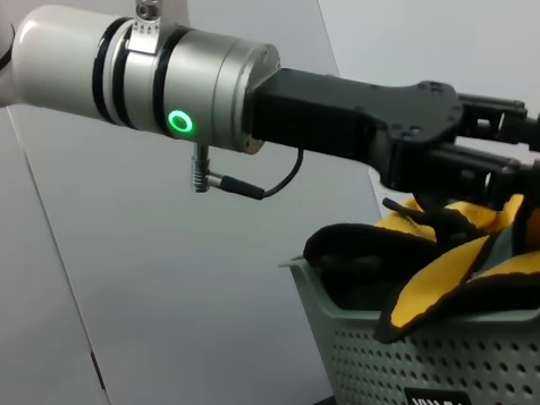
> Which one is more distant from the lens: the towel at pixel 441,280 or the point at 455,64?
point at 455,64
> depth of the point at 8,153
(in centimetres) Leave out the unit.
70.6
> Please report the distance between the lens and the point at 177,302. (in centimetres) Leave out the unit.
76.3
